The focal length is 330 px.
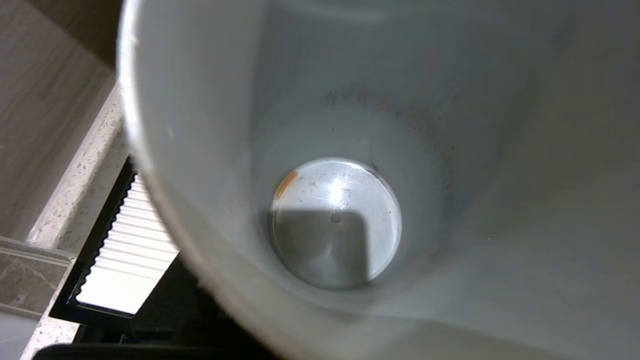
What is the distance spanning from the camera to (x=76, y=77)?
0.228m

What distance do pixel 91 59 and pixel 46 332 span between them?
198 mm

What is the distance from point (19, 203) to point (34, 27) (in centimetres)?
10.8

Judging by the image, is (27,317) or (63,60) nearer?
(63,60)

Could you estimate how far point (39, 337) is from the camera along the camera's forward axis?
226 millimetres

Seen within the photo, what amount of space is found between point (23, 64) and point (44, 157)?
0.058 meters

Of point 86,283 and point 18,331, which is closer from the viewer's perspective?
point 86,283

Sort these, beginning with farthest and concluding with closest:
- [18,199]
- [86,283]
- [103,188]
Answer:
1. [103,188]
2. [18,199]
3. [86,283]

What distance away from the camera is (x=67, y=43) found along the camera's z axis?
21.7cm

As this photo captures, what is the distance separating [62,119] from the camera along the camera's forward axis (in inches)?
8.79

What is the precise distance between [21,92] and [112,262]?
11.8 centimetres

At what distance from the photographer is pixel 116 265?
7.00 inches

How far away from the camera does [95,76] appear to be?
0.798 ft

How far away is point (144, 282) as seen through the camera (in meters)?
0.174

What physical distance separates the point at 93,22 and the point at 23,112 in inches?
3.30

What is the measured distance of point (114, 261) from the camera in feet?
0.587

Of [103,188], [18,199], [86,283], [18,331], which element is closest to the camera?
[86,283]

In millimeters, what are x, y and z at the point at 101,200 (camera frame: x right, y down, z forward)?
(-156, 11, 232)

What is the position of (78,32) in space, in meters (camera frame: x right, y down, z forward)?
(-0.167, -0.105, 0.224)

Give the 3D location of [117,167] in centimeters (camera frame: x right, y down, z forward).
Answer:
(-15.1, -1.3, 24.2)

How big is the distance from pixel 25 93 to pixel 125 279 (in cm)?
13.1

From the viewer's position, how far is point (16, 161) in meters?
0.198

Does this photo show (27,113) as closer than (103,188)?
Yes
